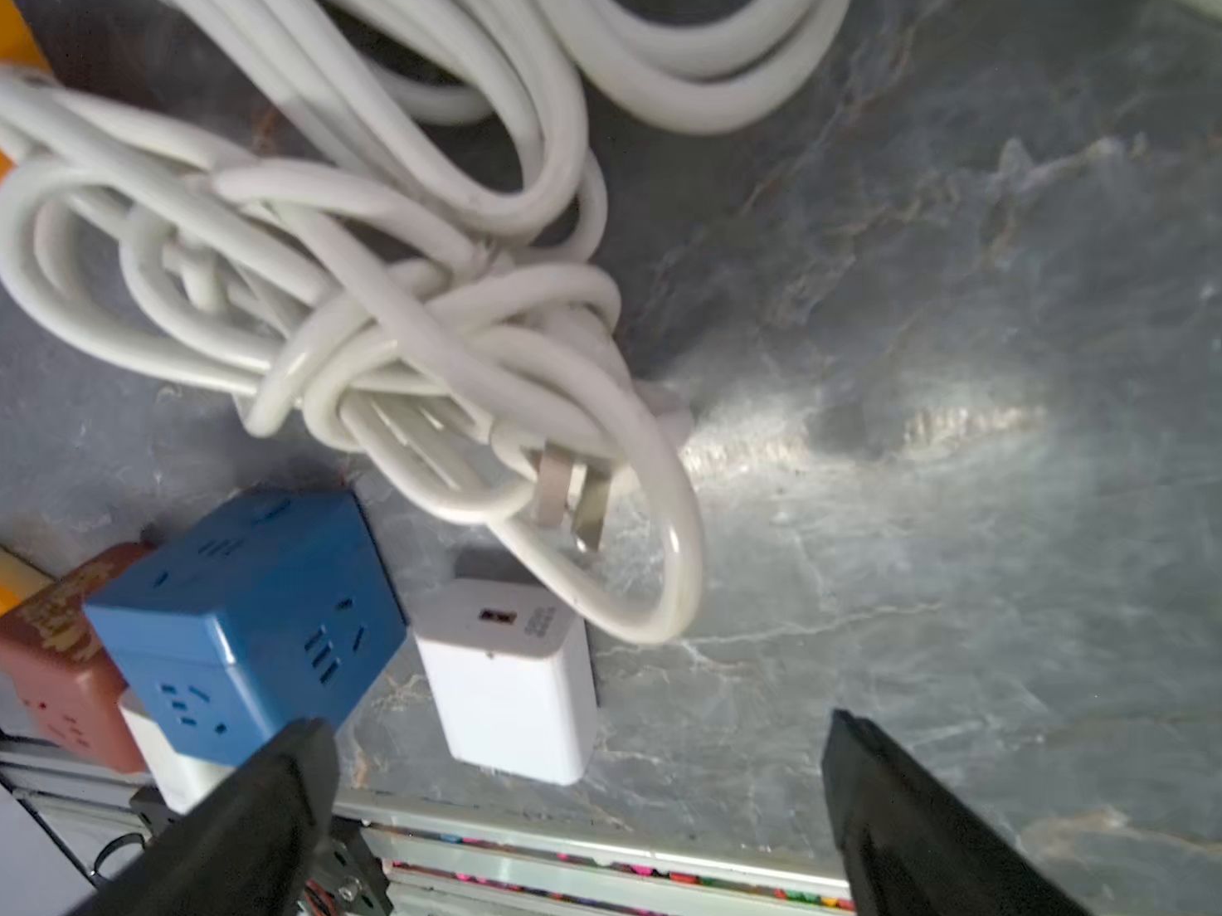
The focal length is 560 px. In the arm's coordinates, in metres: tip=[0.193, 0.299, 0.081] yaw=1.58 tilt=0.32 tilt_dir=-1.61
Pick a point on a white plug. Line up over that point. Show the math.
White plug: pixel (500, 640)
Where the gripper would land: (657, 520)
Gap right in the image: about -0.039 m
Gap up in the image: about -0.034 m
Image right, in the arm's axes = (cos(yaw), sin(yaw)) = (cos(1.58), sin(1.58)) = (-0.009, 1.000)
Image up, in the arm's axes = (-sin(yaw), cos(yaw)) = (-1.000, -0.009)
Move = gap right * image right + gap up * image up = -0.039 * (-0.009, 1.000) + (-0.034) * (-1.000, -0.009) = (0.034, -0.039) m
Target = tip + move = (0.193, 0.299) + (0.034, -0.039) = (0.227, 0.260) m
Distance to move = sqrt(0.034^2 + (-0.039)^2) = 0.052 m
Lined up before the move (within 0.02 m)? 0.052 >= 0.02, so no
